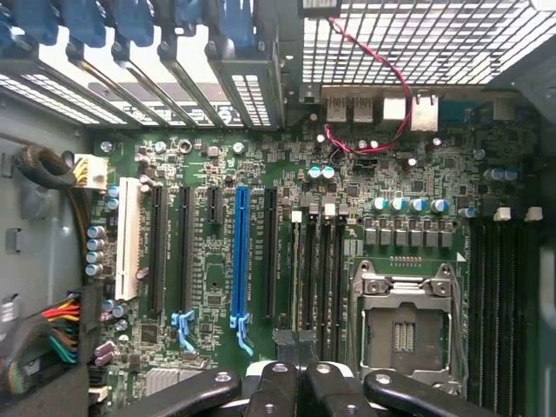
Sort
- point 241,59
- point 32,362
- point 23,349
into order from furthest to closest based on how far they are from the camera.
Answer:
point 32,362 > point 23,349 > point 241,59

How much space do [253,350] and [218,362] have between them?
27 millimetres

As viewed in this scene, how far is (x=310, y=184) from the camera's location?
0.248 metres

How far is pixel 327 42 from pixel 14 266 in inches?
8.44

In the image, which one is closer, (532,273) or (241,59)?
(241,59)

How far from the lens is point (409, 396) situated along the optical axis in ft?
0.272

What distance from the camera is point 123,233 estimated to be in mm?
241

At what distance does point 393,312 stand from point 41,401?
221mm

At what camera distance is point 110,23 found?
5.52 inches

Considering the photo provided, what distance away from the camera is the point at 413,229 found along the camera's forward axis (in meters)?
0.241

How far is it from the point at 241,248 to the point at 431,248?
135 mm

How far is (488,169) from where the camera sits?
0.783ft

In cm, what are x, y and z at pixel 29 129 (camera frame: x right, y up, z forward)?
(-15.1, 5.0, 20.5)

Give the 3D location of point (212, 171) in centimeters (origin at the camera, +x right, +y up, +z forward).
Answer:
(-4.8, 3.0, 25.2)

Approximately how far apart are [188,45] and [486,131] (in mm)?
212

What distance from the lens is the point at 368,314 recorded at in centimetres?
24.0

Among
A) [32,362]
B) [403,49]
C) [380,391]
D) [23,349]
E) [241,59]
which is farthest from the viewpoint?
[32,362]

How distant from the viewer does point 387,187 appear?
24.4cm

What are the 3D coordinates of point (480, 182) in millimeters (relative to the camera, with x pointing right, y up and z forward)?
(145, 22, 241)

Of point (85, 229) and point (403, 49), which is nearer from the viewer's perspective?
point (403, 49)

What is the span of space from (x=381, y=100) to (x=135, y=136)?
0.589 ft

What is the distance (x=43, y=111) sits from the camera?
21.5 centimetres
